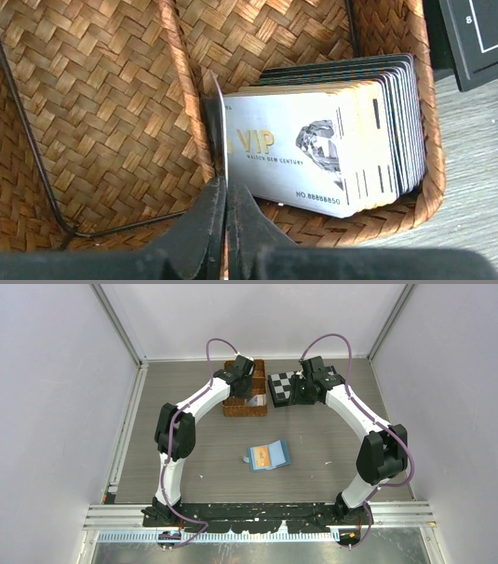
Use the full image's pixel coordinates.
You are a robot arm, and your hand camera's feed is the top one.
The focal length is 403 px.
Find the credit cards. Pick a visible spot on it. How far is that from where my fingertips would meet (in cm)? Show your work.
Where the fingertips would meet: at (223, 188), depth ≈ 14.9 cm
Credit cards: at (344, 147), depth ≈ 16.2 cm
Ahead = object depth - fingertip depth = 16.2 - 14.9 = 1.3 cm
Right of the fingertips ≈ 4.9 cm
Down from the fingertips ≈ -1.5 cm
Straight-line distance = sqrt(ahead^2 + right^2 + down^2) = sqrt(1.3^2 + 4.9^2 + (-1.5)^2) = 5.3 cm
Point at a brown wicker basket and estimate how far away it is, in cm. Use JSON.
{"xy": [89, 63], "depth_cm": 22.4}
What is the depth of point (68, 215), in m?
0.24
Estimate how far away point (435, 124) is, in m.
0.16
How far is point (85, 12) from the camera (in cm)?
21.7
